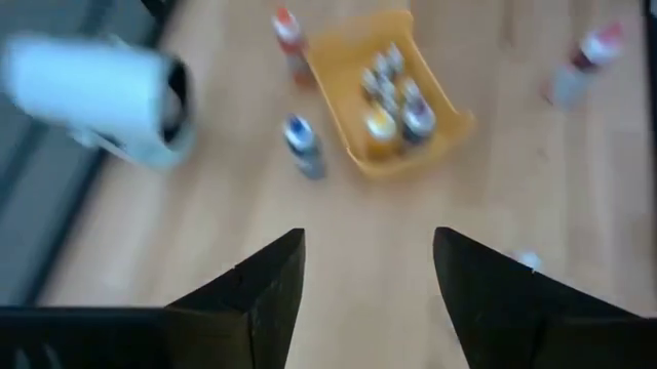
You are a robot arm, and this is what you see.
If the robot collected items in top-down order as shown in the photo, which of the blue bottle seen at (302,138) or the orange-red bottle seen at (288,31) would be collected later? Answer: The blue bottle
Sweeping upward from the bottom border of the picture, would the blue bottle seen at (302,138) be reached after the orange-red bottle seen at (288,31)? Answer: No
